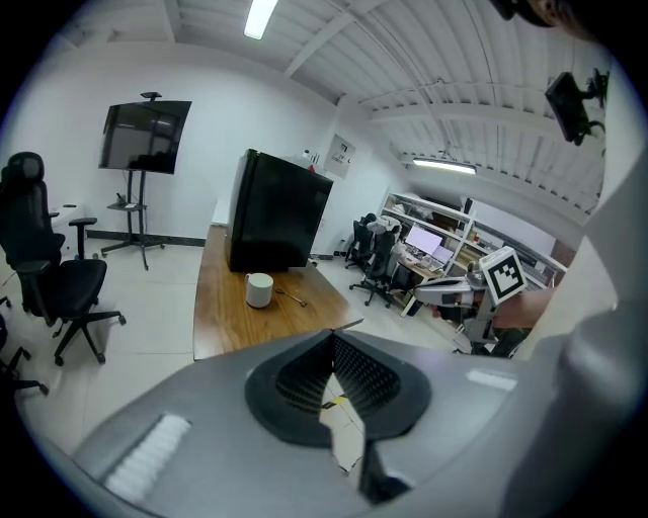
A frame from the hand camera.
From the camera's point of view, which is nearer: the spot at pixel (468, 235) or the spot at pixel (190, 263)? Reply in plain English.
The spot at pixel (190, 263), by the look of it.

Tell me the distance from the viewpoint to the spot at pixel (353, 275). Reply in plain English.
The depth is 9.2 feet.

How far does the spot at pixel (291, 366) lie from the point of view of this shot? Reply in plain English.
Depth: 0.2 feet.

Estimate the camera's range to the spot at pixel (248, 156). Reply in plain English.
Looks like 1.4 feet.

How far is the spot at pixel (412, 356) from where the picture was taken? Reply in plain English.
It's roughly 0.2 feet from the lens.

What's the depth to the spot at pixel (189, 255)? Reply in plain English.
Roughly 5.2 feet.

